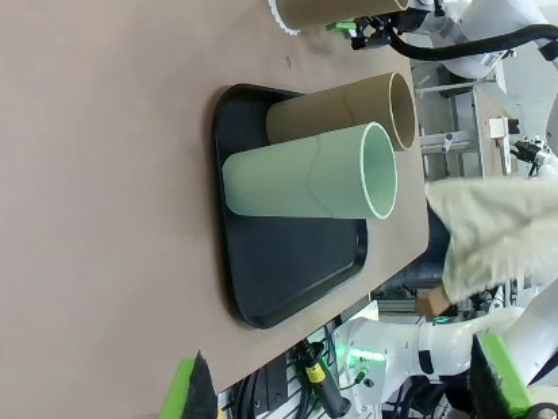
Of the two, pixel (130,198) and pixel (465,141), the one nearest the camera is pixel (130,198).
In the real scene, pixel (465,141) and pixel (453,2) are separated by 2084 mm, point to point.
Measured in 3D, the distance from pixel (510,395) to pixel (130,198) is 348 mm.
The range from the camera to pixel (510,395) is 96 mm.
As the crow flies, pixel (214,148) to pixel (103,333) is 214 mm.
